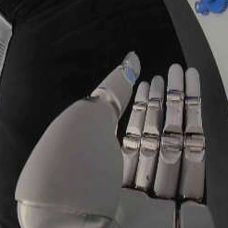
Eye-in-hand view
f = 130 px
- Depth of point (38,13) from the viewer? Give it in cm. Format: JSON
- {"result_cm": 102.8}
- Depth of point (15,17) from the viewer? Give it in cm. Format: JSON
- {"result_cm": 106.0}
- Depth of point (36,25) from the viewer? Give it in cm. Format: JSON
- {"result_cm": 100.2}
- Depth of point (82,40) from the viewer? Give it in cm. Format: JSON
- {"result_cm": 81.4}
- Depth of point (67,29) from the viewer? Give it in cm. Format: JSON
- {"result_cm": 86.7}
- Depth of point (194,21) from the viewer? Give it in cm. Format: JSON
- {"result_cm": 21.7}
